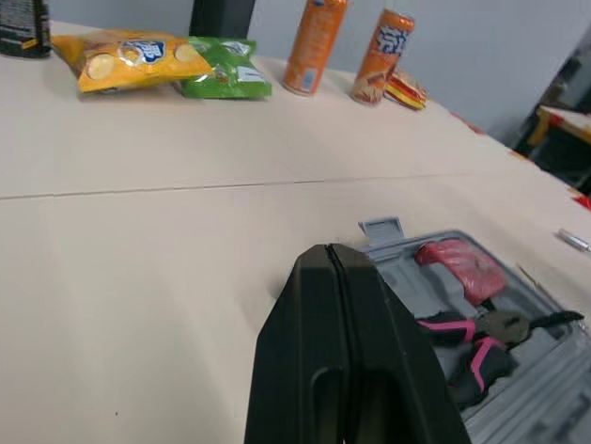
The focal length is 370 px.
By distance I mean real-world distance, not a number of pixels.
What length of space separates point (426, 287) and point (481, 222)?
0.18 meters

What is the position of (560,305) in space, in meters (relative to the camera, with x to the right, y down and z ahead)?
(0.223, 0.070, 0.305)

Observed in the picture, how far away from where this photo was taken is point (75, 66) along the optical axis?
368mm

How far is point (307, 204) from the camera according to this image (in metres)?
0.31

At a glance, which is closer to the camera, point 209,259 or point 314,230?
point 209,259

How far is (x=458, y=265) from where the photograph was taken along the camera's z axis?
0.913 ft

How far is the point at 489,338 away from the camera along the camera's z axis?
0.23 m

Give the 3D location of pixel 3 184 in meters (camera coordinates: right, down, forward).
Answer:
(-0.174, -0.022, 0.217)

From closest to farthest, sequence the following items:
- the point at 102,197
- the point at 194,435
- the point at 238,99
the point at 194,435
the point at 102,197
the point at 238,99

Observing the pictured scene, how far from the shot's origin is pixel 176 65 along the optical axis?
1.272 feet

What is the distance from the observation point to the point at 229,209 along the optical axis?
0.27 meters

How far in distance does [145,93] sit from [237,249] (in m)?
0.24

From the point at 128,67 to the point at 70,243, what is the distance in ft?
0.76

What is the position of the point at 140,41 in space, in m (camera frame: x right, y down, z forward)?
(-0.161, -0.187, 0.380)

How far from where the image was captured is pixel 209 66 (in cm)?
41.2

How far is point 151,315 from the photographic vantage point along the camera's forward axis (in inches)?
7.02

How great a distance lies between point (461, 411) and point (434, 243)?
0.461 feet

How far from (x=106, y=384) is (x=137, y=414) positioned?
18 mm

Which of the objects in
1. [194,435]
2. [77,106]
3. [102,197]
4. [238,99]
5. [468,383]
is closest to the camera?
[194,435]

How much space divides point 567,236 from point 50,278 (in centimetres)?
51.3

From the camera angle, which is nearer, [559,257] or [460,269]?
[460,269]

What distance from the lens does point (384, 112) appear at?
0.61 metres

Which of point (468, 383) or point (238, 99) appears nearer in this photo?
point (468, 383)
